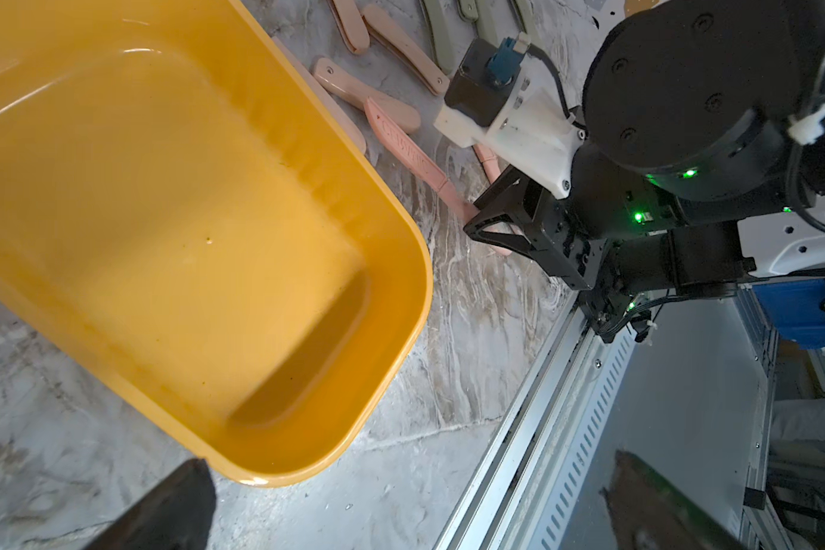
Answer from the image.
The left/right gap between the gripper fingers and the salmon-pink fruit knife at [405, 155] measures 4 mm to the left.
The approach depth from the fingertips to the salmon-pink fruit knife at [405, 155] is about 249 mm.
The gap between the jaw tips and the mustard-yellow storage box at [124, 198] is about 214 mm.
